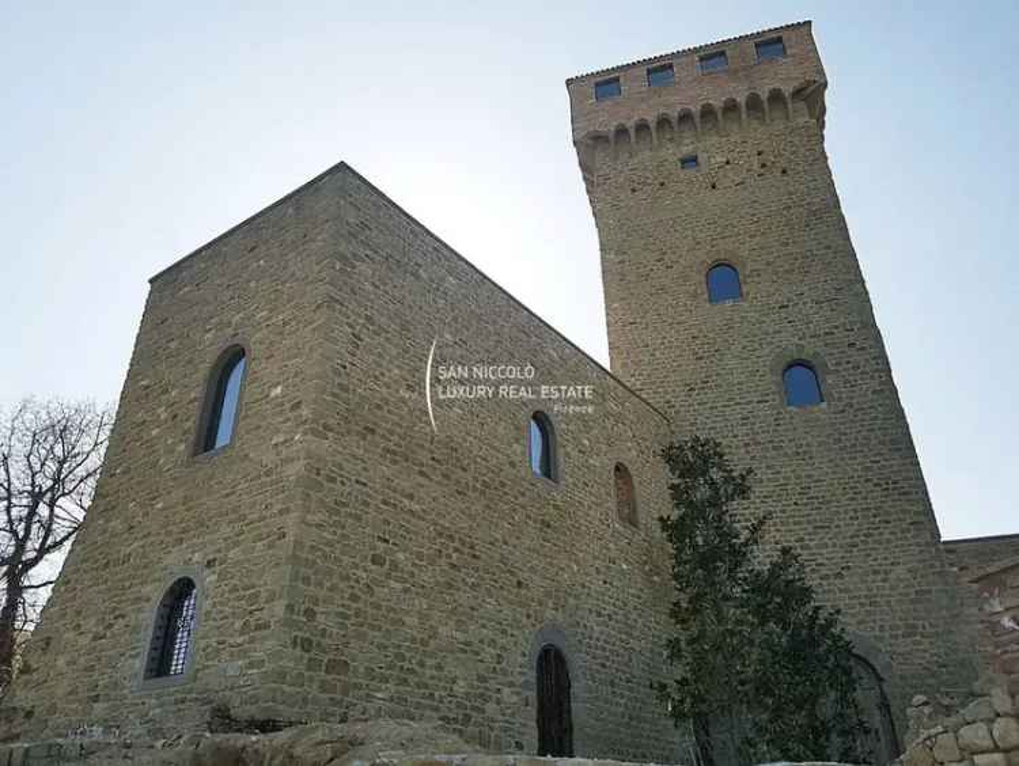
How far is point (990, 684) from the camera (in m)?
4.766
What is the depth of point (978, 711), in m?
4.793
